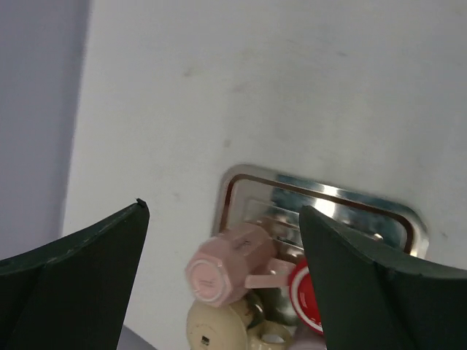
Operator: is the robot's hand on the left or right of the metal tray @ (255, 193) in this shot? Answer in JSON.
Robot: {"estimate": "left"}
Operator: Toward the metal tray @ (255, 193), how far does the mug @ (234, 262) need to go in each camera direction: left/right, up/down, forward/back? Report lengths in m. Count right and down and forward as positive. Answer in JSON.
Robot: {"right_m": 0.030, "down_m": -0.072, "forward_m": 0.084}
